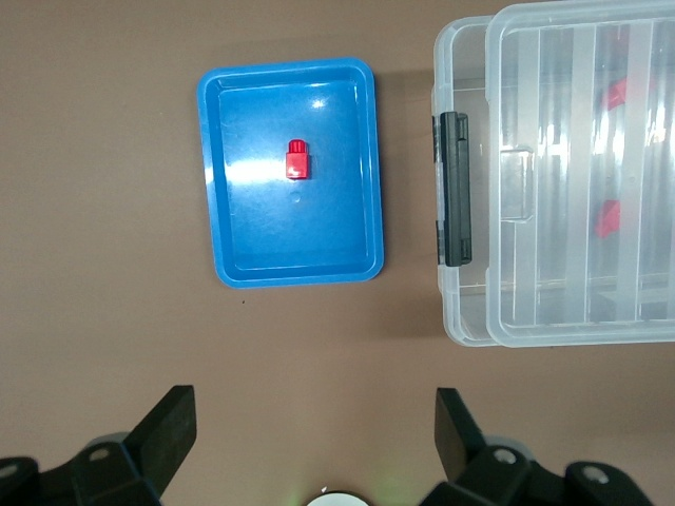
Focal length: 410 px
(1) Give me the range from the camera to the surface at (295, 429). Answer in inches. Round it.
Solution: 28
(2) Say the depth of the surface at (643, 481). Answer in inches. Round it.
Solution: 28
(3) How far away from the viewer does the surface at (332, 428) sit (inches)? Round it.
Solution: 28
